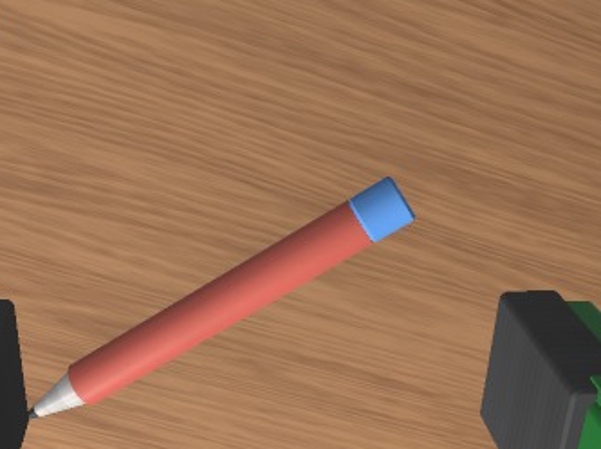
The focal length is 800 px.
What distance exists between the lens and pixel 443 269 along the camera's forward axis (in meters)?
0.27

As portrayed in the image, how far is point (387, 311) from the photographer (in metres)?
0.27

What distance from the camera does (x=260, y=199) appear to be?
25.0 cm

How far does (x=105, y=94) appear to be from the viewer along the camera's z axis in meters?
0.23

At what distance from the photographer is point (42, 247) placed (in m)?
0.25

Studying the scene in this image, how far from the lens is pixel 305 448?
0.955ft

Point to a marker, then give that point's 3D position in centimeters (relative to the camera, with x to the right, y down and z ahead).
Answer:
[231,296], at (-2.1, 2.2, 24.6)

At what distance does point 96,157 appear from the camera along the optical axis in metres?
0.24
